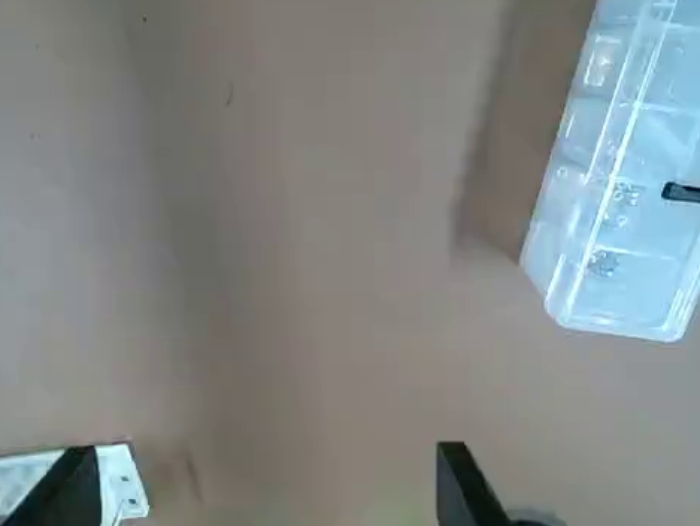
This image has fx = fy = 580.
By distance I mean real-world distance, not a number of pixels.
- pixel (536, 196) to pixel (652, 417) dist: 292 millimeters
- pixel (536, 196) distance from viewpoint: 561 millimeters
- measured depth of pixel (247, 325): 598 millimeters
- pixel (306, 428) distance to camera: 646 millimeters
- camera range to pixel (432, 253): 577 millimeters
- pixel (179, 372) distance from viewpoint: 616 millimeters
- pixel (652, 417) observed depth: 657 millimeters
